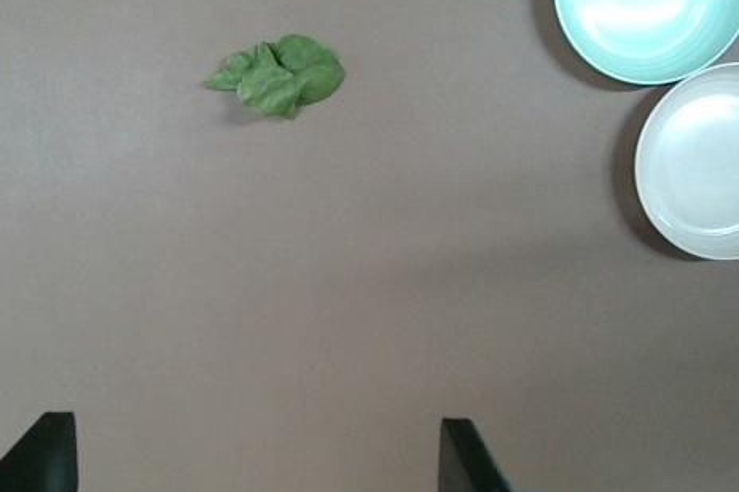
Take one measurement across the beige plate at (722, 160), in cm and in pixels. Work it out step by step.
Actual size ≈ 19.7 cm
Opposite edges: (718, 66), (718, 260)
Size in pixels = 260 - 66 = 194 px
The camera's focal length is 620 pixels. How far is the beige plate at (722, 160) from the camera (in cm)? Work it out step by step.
Distance = focal length · actual size / size in pixels = 620 · 19.7 / 194 = 63.0 cm
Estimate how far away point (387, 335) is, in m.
0.655
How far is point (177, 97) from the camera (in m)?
0.626
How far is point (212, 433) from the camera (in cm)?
66.6
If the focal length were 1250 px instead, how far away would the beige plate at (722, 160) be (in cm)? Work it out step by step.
Distance = focal length · actual size / size in pixels = 1250 · 19.7 / 194 = 126.9 cm
